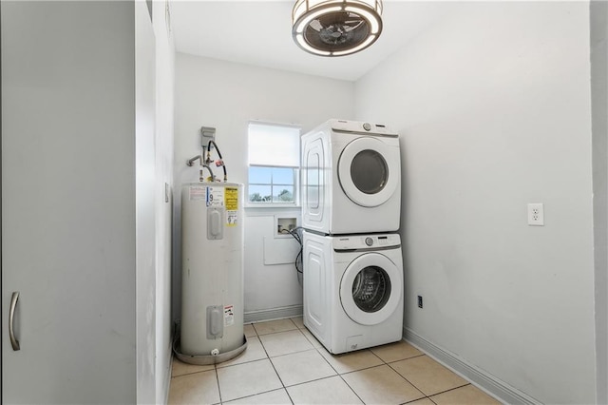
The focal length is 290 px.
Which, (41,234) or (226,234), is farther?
(226,234)

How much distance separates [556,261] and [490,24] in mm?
1445

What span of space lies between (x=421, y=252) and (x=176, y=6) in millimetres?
2600

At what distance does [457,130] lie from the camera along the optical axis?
6.61 feet

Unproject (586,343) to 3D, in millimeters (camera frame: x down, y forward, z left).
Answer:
(654, 1336, -1309)

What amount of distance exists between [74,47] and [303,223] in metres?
2.21

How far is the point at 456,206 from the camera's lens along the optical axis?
2.02 m

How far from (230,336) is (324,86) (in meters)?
2.61

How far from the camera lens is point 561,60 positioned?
56.6 inches

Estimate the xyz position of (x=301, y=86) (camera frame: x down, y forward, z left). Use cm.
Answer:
(-123, 307, 3)

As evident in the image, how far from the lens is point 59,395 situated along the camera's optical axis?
2.18ft

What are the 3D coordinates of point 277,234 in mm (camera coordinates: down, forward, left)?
(326, 2951, 267)

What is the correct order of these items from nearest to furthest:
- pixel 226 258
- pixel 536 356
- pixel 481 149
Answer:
pixel 536 356 → pixel 481 149 → pixel 226 258

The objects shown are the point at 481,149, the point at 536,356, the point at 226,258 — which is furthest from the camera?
the point at 226,258

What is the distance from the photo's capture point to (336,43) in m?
1.85

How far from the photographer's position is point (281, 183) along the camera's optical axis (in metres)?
3.05

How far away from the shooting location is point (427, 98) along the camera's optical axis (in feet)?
7.43

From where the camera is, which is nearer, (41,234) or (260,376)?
(41,234)

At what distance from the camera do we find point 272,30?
2.32 m

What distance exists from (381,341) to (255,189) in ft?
5.87

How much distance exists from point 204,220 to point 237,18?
154 cm

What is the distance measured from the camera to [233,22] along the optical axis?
2227 mm

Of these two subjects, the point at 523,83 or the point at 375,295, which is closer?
the point at 523,83
